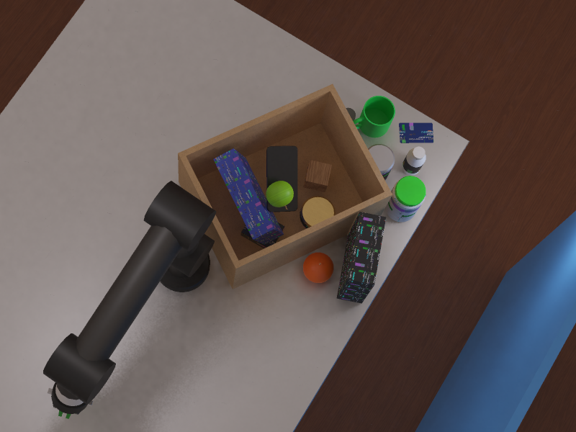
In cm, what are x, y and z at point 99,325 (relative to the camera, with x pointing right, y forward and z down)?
(-38.2, 246.1, 22.3)

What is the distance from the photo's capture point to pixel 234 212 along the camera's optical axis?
2.964 meters

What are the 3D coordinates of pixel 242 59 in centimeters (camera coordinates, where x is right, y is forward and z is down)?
(-11.6, 307.7, -39.7)

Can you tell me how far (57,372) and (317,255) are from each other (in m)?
0.724

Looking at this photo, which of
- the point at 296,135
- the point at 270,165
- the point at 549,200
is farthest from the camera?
the point at 549,200

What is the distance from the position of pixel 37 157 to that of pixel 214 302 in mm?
565

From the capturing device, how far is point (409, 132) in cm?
305.9

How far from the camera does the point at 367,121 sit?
297.0 centimetres

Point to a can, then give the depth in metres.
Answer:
(316, 211), 2.945 metres

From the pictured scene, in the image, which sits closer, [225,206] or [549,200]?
[225,206]

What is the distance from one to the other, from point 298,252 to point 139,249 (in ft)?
1.729

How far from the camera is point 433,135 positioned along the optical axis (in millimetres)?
3062

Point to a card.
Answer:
[416, 132]

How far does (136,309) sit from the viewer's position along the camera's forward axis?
97.43 inches

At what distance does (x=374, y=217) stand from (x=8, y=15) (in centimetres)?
167.8

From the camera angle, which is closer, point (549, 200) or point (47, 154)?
point (47, 154)

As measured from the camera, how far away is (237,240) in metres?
2.946

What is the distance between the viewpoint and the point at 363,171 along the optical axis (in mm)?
2865

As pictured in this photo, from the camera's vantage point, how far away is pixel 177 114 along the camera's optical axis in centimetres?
302.4
